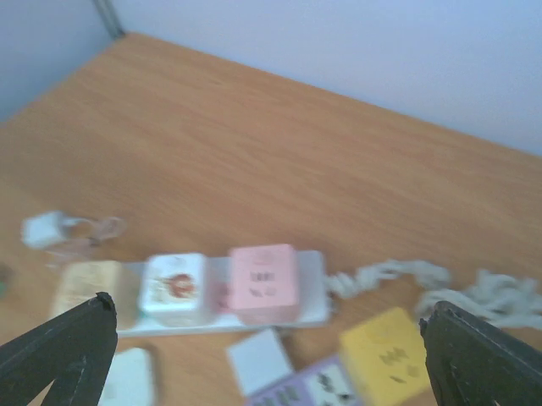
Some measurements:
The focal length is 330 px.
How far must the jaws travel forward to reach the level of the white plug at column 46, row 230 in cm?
29.6
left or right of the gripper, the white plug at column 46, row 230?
left
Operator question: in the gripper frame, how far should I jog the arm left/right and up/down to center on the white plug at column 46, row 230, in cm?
left by 29.3; down by 15.0
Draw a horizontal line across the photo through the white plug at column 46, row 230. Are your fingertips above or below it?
below
